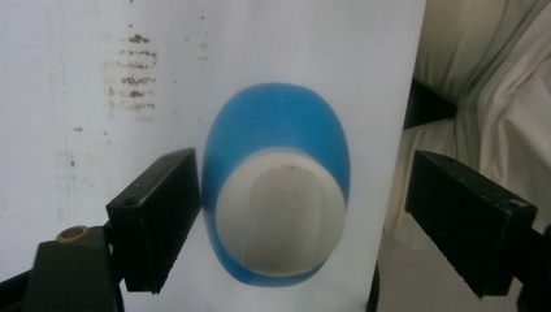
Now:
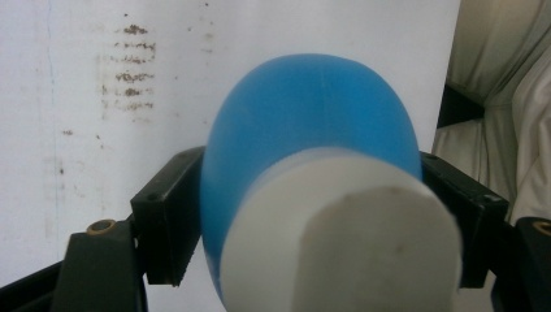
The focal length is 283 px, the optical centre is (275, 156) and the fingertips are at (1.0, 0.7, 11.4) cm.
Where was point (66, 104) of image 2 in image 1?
[77, 104]
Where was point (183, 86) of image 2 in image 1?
[181, 89]
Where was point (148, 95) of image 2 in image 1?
[150, 97]
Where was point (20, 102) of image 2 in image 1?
[35, 101]
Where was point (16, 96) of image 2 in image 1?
[32, 97]
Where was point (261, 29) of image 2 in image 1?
[250, 40]
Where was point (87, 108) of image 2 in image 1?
[96, 108]
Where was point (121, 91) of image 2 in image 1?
[126, 93]
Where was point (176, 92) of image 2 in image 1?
[175, 94]
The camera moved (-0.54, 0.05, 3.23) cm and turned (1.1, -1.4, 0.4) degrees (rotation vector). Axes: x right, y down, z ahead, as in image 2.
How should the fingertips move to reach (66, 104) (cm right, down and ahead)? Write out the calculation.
Same point in image 1: (77, 104)
Lens distortion: small
Corrected for the turn = (77, 104) rotated by (-1.1, 1.4, -0.4) degrees = (87, 112)
Disparity in x = 87 − 66 = 21 px
Pixels from centre = 87 − 275 = -188 px
Depth = (focal length × move right − pixels from centre × move ahead) / disparity = (283 × (-0.54) − (-188) × 3.23) / 21 = (-152.82 − (-607.24)) / 21 = 454.42 / 21 = 21.6 cm
Right of the camera ≈ -16.1 cm
Down from the camera ≈ -4.0 cm
Offset = (right, down, depth) − fingertips = (-16.1, -4.0, 21.6) − (1.0, 0.7, 11.4) = (-17.1, -4.7, 10.2) cm
Would closing now pinch that exact spot? no
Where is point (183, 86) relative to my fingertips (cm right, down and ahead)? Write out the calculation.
Same point in image 1: (181, 89)
Lens distortion: small
Corrected for the turn = (181, 89) rotated by (-1.1, 1.4, -0.4) degrees = (189, 96)
Disparity in y = 96 − 86 = 10 px
Pixels from centre = 96 − 156 = -60 px
Depth = (focal length × move down − pixels from centre × move ahead) / disparity = (283 × 0.05 − (-60) × 3.23) / 10 = (14.15 − (-193.8)) / 10 = 207.95 / 10 = 20.8 cm
Right of the camera = (x − centre x) × depth / focal length = (183 − 275) × 20.8 / 283 = -6.8 cm
Down from the camera = (y − centre y) × depth / focal length = (86 − 156) × 20.8 / 283 = -5.1 cm
Offset = (right, down, depth) − fingertips = (-6.8, -5.1, 20.8) − (1.0, 0.7, 11.4) = (-7.8, -5.8, 9.4) cm
Would closing now pinch that exact spot? no
